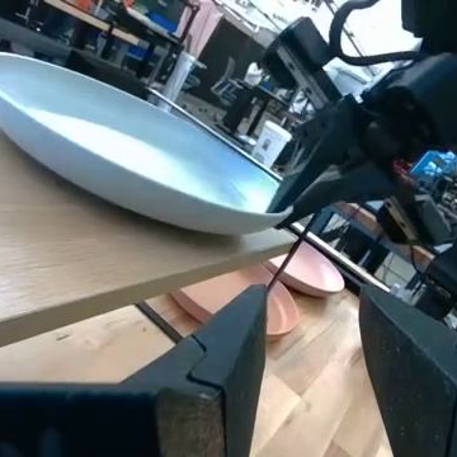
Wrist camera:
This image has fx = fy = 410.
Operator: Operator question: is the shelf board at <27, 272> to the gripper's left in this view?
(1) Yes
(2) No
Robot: 1
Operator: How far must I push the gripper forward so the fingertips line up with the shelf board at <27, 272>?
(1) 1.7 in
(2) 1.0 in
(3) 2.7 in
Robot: 2
